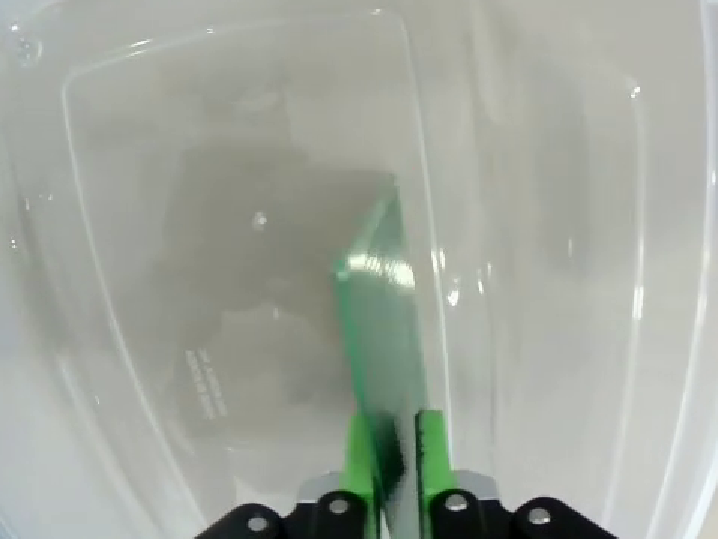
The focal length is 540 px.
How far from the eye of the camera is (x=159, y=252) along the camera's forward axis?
0.168 metres

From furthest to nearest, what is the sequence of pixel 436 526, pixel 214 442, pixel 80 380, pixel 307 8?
pixel 214 442
pixel 80 380
pixel 307 8
pixel 436 526

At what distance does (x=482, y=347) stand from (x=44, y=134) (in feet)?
0.579

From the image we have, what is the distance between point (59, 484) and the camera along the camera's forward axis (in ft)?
0.606

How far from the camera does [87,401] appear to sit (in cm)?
17.9

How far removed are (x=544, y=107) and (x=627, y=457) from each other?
0.206 m

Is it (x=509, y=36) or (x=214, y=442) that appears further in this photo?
(x=214, y=442)

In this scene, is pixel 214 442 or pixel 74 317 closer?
pixel 74 317

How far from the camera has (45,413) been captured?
0.173 meters

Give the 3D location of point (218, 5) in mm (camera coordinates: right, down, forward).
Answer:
(-43, -79, 146)

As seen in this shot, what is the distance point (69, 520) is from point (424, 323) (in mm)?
173

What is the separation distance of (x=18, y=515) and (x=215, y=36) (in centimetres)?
20.9

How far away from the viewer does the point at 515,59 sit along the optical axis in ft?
0.569

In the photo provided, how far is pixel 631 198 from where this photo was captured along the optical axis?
20.7 centimetres

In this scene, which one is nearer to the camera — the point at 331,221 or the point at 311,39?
the point at 311,39

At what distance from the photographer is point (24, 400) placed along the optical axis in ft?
0.557

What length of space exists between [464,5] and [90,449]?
0.689 ft

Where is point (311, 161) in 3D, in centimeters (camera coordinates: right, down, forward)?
(-1.5, -3.4, 16.9)

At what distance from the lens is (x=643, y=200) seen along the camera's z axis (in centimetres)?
21.0

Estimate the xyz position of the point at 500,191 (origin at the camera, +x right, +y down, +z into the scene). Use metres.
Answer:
(0.051, -0.028, 0.189)

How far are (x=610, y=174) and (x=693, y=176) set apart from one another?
0.052m

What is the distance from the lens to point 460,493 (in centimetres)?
10.6

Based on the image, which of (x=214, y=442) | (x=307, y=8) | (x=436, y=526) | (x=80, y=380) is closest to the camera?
(x=436, y=526)
